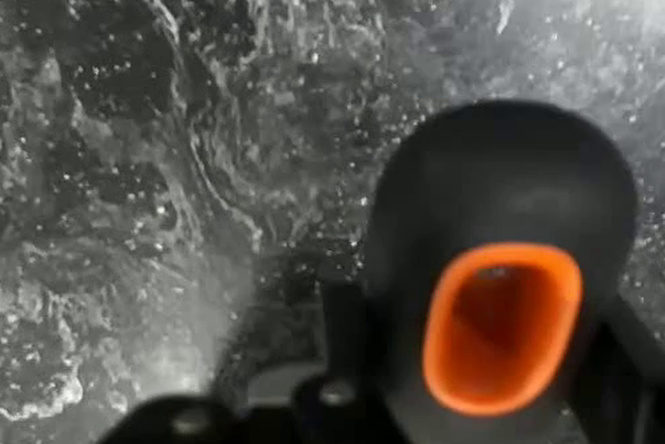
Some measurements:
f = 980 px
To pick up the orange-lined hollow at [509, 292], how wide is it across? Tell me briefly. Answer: The real-world width of the orange-lined hollow at [509, 292] is close to 0.022 m.
